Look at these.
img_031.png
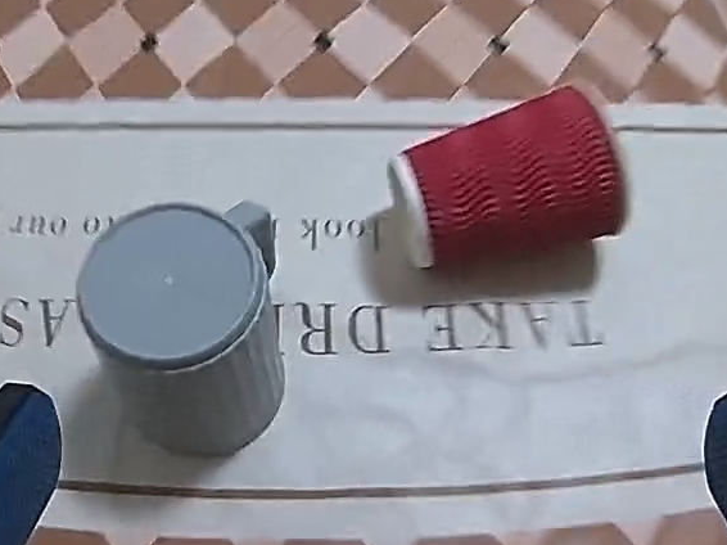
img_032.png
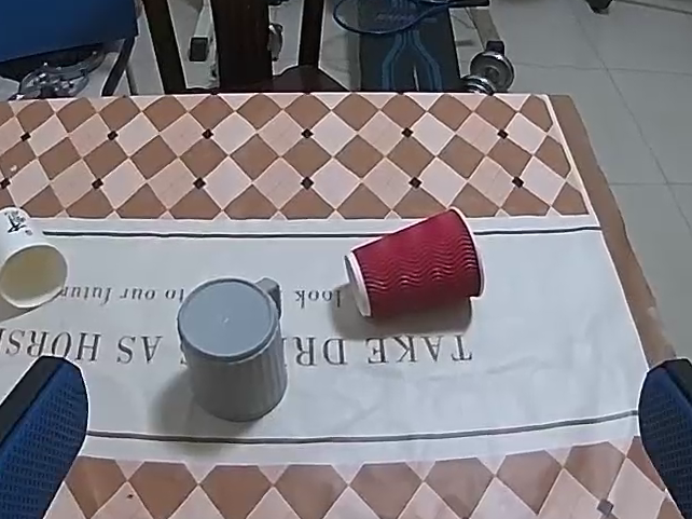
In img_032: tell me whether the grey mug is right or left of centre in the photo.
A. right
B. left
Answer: B.
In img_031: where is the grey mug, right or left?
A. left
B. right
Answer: A.
